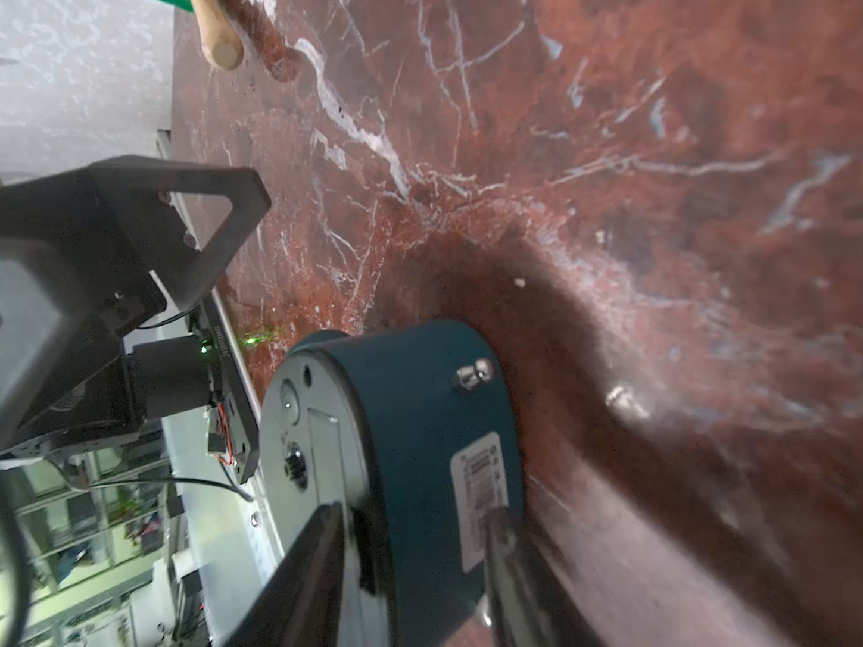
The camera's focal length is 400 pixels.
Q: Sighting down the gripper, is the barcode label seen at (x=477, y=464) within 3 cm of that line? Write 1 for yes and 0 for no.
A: 1
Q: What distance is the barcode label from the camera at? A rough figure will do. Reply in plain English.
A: 10 cm from the camera.
